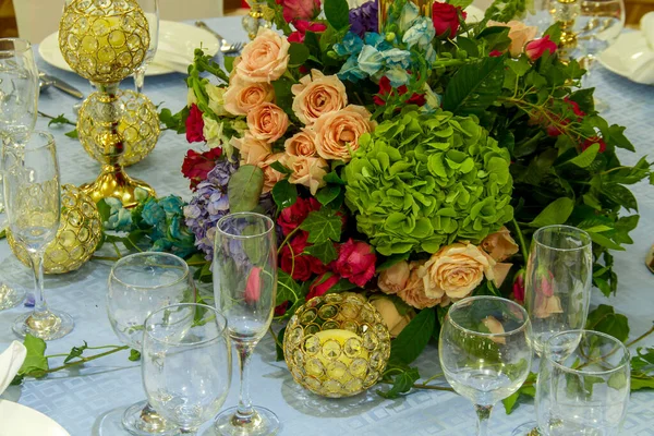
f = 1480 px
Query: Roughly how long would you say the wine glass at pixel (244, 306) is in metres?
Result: 0.21
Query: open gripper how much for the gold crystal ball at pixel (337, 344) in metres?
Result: 0.10
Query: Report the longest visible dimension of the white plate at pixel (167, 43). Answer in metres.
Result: 0.27
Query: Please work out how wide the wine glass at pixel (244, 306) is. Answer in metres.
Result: 0.05
